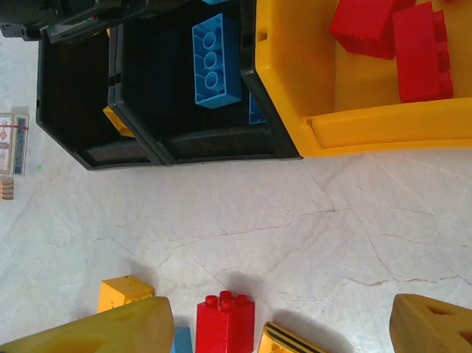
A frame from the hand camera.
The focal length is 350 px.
As viewed by the camera, the yellow bin at column 334, row 96 sits, relative to the gripper fingers, on the right.
In the image, the yellow bin at column 334, row 96 is, relative to the red lego at column 225, row 315, on the right.
The red lego at column 225, row 315 is the target; the vertical direction the yellow bin at column 334, row 96 needs to travel in the image is down.
